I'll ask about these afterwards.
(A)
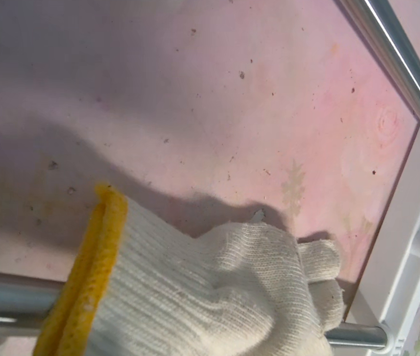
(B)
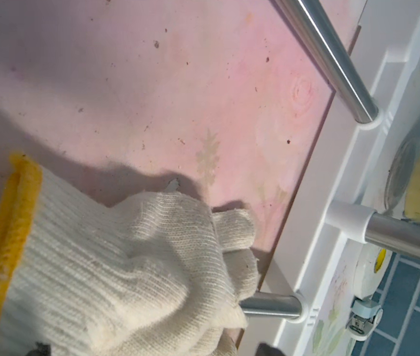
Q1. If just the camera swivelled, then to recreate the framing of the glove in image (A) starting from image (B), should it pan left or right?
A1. left

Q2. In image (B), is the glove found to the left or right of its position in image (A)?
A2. left

